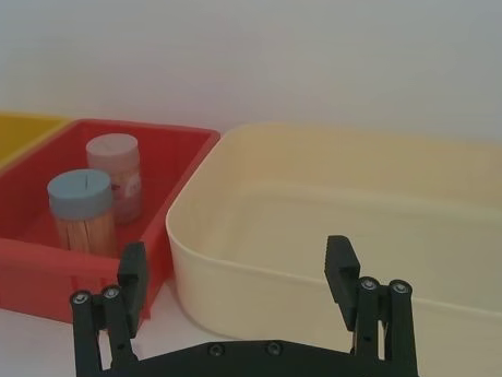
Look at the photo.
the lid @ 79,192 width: 4.5 cm
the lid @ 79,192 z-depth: 32.8 cm
